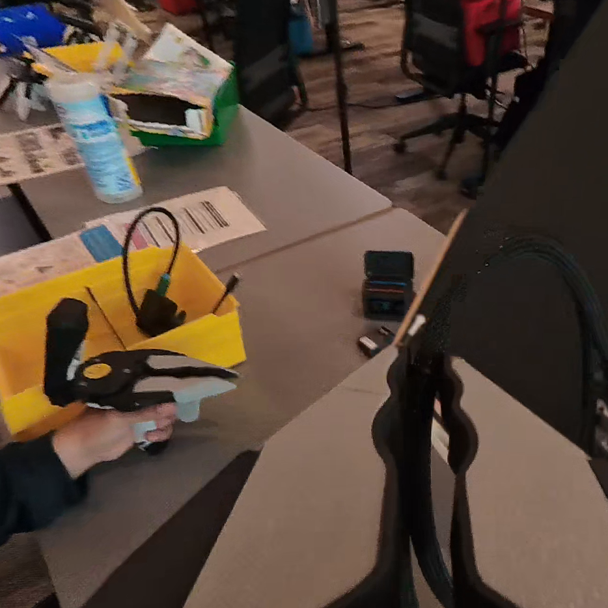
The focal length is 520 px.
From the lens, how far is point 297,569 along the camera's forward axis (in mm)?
70

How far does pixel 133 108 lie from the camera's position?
4.318ft

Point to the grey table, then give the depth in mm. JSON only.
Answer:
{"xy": [289, 307], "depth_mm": 889}

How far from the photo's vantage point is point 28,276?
40.96 inches

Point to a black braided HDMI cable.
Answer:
[546,253]

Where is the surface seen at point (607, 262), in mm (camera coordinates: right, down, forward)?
(254, -36, 408)

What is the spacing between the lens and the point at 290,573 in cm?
7.0

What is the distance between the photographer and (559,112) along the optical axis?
486 mm

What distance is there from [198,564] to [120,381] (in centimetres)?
57.2

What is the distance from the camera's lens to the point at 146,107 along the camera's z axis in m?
1.31

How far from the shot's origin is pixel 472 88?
2.76m

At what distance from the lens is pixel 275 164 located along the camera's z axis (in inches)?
51.99

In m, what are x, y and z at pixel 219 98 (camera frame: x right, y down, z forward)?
(-0.167, -0.457, 1.424)
